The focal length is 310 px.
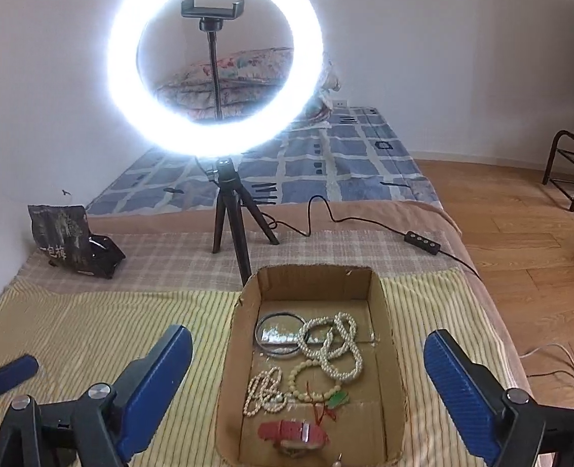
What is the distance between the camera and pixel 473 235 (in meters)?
1.063

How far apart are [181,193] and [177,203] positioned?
5.4cm

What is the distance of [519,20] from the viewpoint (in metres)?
1.051

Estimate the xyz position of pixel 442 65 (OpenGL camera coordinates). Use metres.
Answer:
(0.815, 0.907, -1.341)

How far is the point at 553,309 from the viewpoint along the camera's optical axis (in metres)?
0.712

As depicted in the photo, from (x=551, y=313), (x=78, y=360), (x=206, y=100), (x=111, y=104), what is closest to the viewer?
(x=78, y=360)

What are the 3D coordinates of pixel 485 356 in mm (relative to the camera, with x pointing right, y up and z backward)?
(256, -160, -322)

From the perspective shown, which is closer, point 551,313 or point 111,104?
point 551,313

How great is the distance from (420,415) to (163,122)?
46.4 cm

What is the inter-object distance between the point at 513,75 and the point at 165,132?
6.141ft

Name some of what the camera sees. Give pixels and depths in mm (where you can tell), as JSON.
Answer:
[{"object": "small pearl string", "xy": [265, 392]}, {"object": "black tripod", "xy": [231, 212], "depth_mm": 451}, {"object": "shallow cardboard box", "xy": [382, 319], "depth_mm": 352}, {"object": "dark bangle", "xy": [278, 329]}, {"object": "wooden floor", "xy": [556, 273], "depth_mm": 831}, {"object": "red watch strap", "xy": [293, 433], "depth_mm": 233}]

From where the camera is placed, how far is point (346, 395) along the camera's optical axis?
0.996ft

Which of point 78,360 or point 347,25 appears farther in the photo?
point 347,25

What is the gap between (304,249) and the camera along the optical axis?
54.9 centimetres

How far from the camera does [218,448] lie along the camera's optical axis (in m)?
0.224

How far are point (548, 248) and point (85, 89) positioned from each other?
179.4 cm

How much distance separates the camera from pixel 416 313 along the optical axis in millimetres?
397

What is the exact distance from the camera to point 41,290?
486 millimetres
